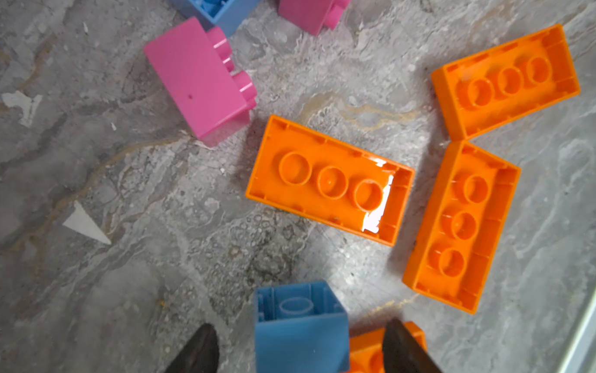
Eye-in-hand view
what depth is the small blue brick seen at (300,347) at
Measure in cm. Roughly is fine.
Measured from the camera, the small blue brick seen at (300,347) is 10 centimeters away.

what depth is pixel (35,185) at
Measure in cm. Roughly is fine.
Measured from the camera, pixel (35,185) is 11 centimeters away.

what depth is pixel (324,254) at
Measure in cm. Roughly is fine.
Measured from the camera, pixel (324,254) is 13 centimeters away.

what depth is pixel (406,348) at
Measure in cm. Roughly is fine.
Measured from the camera, pixel (406,348) is 8 centimeters away.

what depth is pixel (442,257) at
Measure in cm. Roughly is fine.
Measured from the camera, pixel (442,257) is 13 centimeters away.

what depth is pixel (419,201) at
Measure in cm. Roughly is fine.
Measured from the camera, pixel (419,201) is 14 centimeters away.

